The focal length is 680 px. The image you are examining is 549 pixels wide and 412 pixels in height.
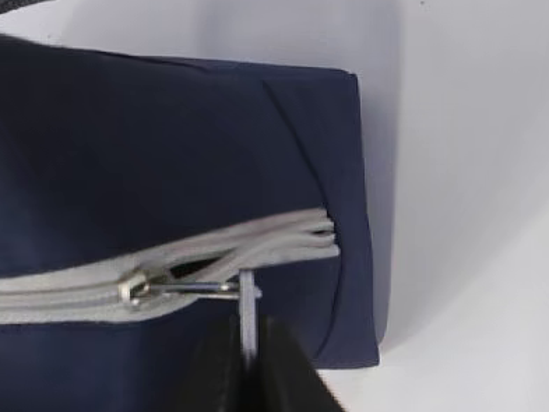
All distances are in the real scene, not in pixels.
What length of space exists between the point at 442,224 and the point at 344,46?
0.303 feet

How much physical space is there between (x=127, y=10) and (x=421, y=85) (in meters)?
0.17

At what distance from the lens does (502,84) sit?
0.948ft

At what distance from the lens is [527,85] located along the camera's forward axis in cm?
28.5

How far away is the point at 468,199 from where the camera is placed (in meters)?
0.29

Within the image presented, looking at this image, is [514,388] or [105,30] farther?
[105,30]

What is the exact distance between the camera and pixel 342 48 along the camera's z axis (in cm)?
31.7

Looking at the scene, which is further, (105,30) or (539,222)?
(105,30)

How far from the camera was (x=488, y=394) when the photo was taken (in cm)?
29.2

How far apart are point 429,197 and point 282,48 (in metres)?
0.10

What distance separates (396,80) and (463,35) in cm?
3.3

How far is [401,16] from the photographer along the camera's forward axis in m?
0.31

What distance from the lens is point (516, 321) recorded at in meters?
0.29

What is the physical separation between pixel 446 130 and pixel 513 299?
76 mm

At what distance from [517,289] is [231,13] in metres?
0.19

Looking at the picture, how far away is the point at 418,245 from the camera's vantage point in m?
0.30

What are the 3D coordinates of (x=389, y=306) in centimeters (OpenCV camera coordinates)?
(5.1, 4.5, 30.9)

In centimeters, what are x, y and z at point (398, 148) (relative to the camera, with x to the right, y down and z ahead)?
(5.5, -2.5, 30.7)

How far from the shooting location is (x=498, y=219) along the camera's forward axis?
290 mm

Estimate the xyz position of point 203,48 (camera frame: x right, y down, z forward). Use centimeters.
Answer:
(-3.6, -8.0, 34.8)
